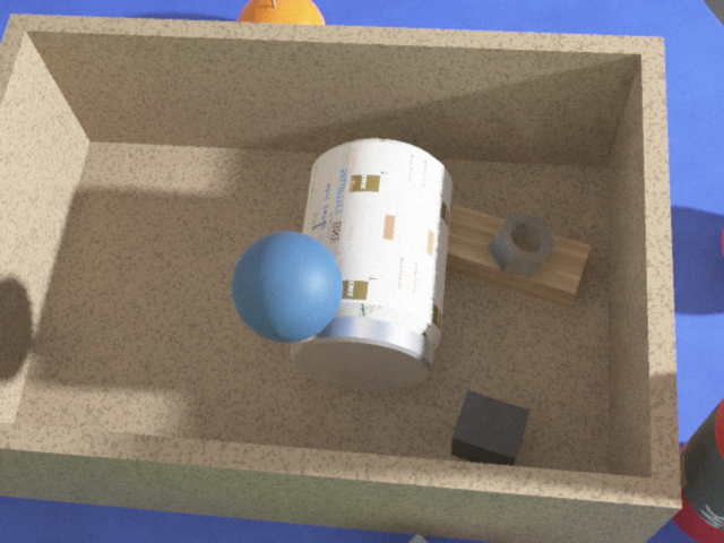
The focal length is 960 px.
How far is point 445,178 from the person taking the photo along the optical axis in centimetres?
56.1

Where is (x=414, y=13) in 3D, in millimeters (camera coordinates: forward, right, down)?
(704, 39, -190)

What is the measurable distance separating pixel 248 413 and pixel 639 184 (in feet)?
0.856

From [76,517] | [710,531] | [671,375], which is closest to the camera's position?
[671,375]

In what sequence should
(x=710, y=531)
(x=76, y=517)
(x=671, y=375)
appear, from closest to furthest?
1. (x=671, y=375)
2. (x=710, y=531)
3. (x=76, y=517)

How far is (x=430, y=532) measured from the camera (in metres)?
0.528

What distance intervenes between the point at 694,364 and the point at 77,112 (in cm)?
42.5

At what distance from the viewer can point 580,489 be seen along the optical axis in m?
0.426

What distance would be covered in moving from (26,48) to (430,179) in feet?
0.827

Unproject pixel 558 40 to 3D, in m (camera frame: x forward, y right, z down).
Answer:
(0.535, 0.110, -0.129)

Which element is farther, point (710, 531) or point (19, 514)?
point (19, 514)

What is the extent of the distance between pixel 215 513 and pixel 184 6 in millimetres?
385

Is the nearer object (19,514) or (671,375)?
(671,375)

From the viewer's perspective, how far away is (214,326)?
23.69 inches

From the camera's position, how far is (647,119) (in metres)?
0.508

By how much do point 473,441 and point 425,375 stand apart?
0.146ft

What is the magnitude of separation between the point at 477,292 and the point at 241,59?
202 mm

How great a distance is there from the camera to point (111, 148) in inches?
26.24

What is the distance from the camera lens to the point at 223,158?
2.153 feet

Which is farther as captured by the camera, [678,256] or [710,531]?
[678,256]

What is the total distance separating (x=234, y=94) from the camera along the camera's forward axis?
60.1 centimetres

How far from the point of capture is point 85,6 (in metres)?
0.729

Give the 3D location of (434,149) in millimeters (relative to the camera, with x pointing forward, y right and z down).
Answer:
(634, 48, -80)
